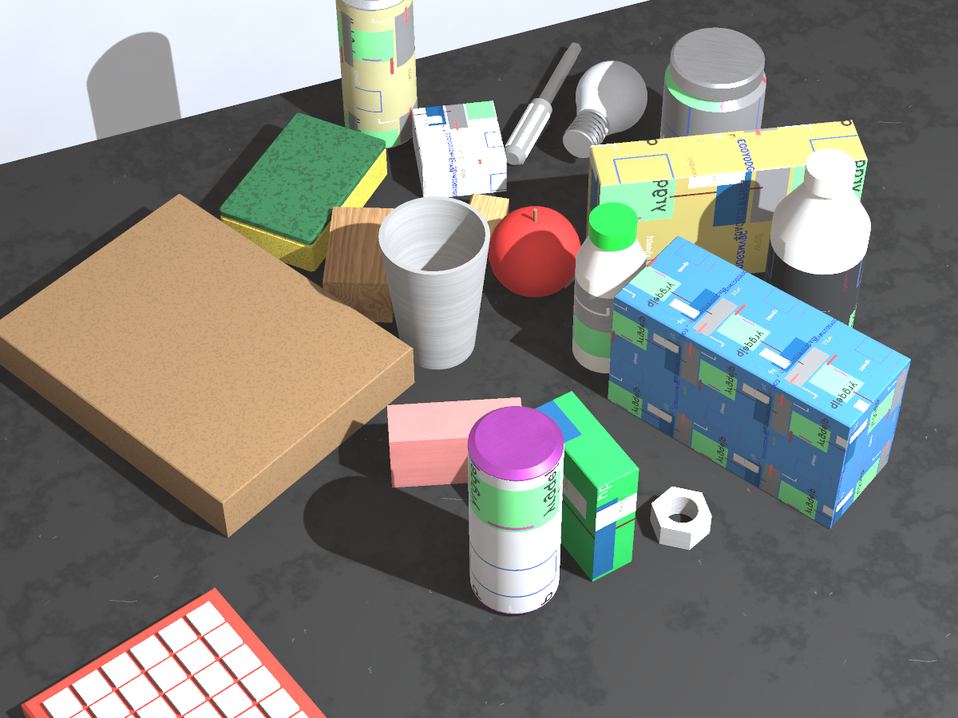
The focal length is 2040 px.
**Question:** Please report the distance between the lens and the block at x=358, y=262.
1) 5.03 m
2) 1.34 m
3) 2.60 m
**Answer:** 2

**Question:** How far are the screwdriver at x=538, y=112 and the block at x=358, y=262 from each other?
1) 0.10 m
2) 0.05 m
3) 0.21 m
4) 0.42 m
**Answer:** 3

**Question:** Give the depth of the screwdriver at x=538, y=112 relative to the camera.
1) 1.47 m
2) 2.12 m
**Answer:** 1

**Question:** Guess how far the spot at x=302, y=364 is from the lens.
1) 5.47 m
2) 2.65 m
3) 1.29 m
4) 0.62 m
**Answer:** 3

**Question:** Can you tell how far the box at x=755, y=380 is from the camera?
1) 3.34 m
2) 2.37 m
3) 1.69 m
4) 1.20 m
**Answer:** 4

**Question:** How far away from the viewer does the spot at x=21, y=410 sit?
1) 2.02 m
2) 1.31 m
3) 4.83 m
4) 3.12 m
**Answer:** 2

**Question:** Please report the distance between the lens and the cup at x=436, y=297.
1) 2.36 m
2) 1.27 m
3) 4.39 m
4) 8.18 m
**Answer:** 2

